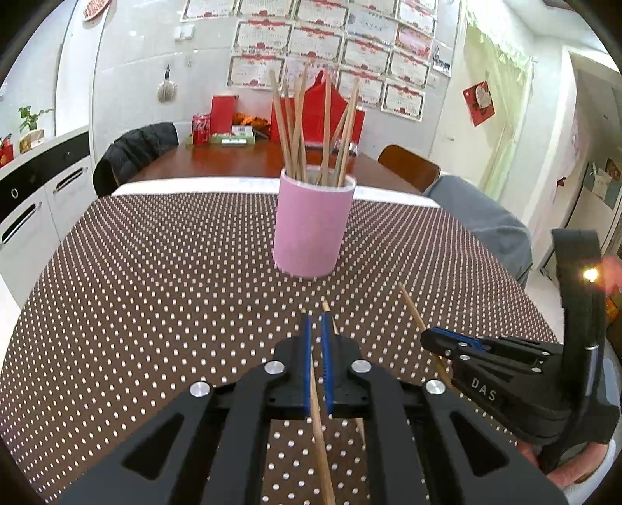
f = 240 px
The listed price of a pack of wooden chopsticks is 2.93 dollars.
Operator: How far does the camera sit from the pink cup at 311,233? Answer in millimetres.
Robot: 244 mm.
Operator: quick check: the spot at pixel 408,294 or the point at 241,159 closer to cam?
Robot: The spot at pixel 408,294.
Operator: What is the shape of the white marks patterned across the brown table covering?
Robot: Small round dots.
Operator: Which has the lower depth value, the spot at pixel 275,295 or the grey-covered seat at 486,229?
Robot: The spot at pixel 275,295.
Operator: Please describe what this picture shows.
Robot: A black gripper reaches over a table with a dotted brown cover, where a pink cup holds several wooden sticks and others lie loose, with calendar sheets on the wall behind.
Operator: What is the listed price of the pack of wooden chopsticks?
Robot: 2.93 dollars.
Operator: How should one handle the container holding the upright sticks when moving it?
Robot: Grip it firmly around its sides and keep it upright so that the sticks do not spill out.
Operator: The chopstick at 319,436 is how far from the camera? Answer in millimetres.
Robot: 140 mm.
